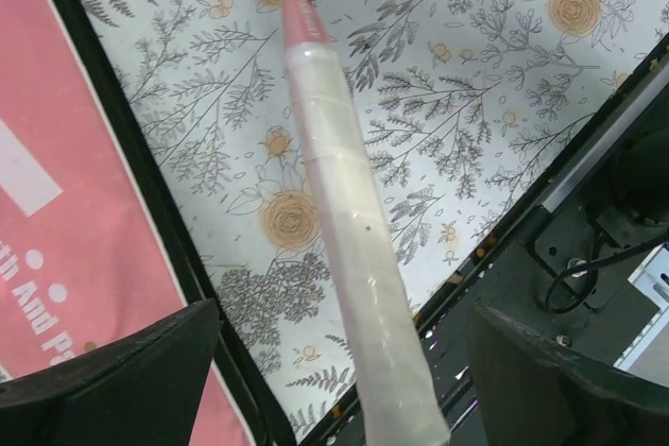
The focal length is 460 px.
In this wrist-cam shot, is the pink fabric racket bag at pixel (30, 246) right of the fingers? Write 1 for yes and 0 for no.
0
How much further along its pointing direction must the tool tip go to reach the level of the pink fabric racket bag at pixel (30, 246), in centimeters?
Approximately 9.9 cm.
